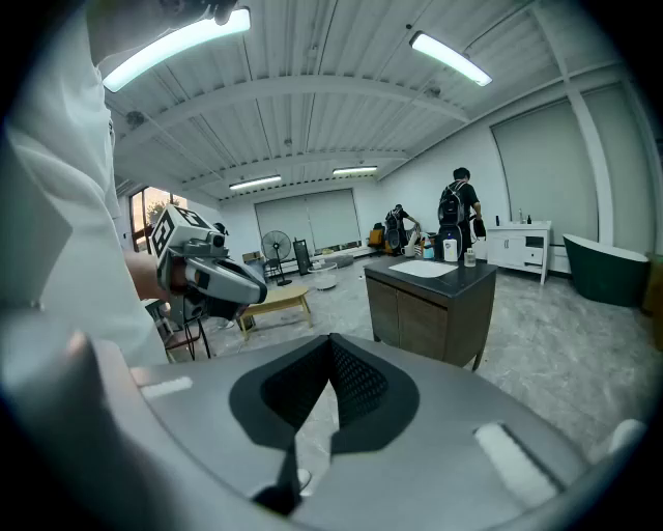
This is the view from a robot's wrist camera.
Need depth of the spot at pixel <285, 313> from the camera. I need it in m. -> 2.391 m
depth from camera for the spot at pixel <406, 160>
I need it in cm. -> 370.9 cm
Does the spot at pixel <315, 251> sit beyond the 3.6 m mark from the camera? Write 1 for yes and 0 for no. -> 1
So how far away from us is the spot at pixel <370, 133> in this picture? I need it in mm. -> 2580 mm
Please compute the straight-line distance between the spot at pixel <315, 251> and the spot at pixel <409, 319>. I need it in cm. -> 500.3 cm
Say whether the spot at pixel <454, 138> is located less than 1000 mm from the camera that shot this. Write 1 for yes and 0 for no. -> 0
